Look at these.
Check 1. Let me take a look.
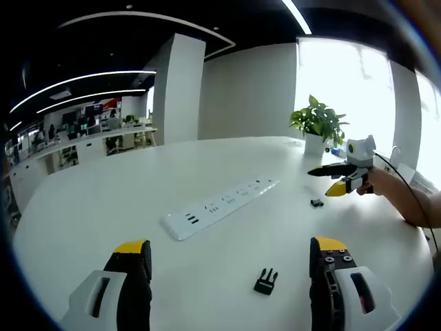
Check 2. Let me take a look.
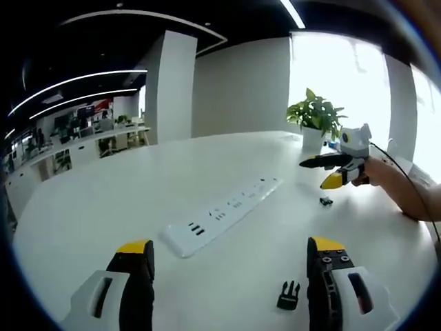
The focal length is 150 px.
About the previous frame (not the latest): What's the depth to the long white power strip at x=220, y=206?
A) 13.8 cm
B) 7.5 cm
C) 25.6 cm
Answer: C)
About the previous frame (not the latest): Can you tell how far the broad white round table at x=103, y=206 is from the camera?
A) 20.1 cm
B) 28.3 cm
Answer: A)
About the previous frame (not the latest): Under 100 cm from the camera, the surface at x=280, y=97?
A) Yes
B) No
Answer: B)
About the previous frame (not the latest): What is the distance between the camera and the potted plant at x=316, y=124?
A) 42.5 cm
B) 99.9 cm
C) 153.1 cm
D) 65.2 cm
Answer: D)
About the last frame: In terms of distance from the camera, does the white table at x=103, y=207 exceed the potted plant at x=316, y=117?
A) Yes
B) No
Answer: B)
